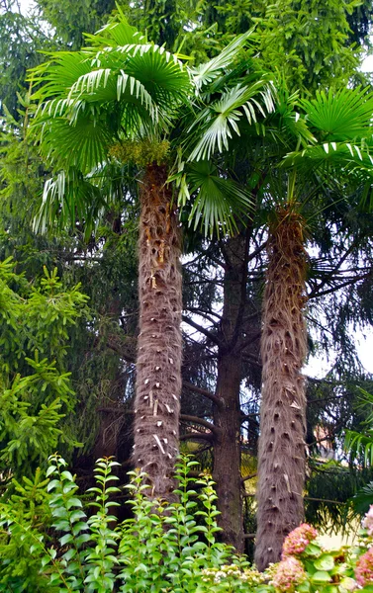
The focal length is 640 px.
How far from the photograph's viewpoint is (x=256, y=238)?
9.40 meters

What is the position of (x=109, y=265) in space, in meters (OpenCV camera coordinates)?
(-1.00, -0.41, 8.35)

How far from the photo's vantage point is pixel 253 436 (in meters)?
10.0

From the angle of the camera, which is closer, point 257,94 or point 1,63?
point 257,94

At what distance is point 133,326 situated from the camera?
8.98 metres

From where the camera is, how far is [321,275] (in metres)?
8.53

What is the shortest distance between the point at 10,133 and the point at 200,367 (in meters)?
4.44

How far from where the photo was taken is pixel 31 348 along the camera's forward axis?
6898 millimetres

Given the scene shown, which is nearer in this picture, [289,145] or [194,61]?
[289,145]

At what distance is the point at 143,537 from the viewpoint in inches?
145

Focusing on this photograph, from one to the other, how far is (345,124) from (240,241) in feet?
12.1

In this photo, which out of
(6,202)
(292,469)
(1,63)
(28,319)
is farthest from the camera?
(1,63)

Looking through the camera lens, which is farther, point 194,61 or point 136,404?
point 194,61

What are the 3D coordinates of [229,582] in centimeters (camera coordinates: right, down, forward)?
(20, 137, 306)

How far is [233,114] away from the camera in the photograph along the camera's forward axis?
219 inches

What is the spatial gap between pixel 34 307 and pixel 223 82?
9.25 ft

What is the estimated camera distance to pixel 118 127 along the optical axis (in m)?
5.60

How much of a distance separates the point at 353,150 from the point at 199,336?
16.6 feet

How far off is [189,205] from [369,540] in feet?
16.0

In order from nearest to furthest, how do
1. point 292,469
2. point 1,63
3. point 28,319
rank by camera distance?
point 292,469 < point 28,319 < point 1,63

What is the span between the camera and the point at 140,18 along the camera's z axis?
8.02 m

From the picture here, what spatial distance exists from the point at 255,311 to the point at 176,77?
4.96 metres

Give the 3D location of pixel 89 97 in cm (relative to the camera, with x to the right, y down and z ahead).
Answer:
(-78, -161, 519)
